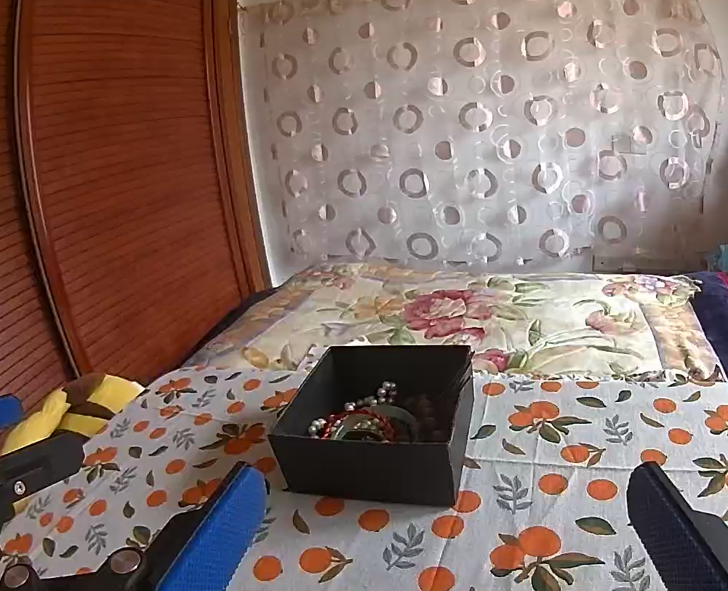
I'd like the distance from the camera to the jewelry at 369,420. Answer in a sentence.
The depth at the jewelry at 369,420 is 340 millimeters.
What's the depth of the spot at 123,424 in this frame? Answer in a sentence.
Judging by eye, the spot at 123,424 is 444 millimeters from the camera.
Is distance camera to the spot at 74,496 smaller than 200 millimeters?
Nope.
